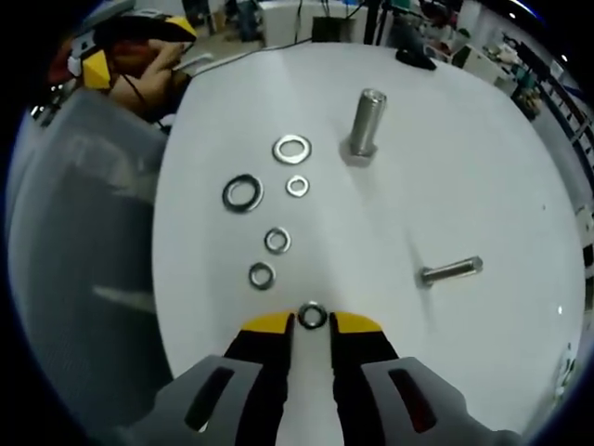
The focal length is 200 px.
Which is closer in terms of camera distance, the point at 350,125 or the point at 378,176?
the point at 378,176

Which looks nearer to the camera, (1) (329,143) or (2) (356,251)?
(2) (356,251)

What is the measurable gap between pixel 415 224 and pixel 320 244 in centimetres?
8.0

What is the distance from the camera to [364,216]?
0.146 m

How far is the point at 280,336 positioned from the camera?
3.05 inches

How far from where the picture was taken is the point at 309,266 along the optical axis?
0.440ft

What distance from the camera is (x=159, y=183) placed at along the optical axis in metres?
0.165

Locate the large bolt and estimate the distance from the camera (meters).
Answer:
(364,124), 0.125 meters

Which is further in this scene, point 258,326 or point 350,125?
point 350,125

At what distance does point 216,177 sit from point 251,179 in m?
0.035

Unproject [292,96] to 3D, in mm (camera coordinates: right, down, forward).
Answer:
(-12, -160, 202)

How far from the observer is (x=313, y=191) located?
0.504ft

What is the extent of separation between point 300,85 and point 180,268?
25.1 centimetres

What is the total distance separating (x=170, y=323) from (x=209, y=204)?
10.6cm

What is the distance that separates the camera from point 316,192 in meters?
0.153

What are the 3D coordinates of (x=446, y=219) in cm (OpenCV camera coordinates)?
(12.9, -0.7, 14.3)

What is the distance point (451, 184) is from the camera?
0.156 m

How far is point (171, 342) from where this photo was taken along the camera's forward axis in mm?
113
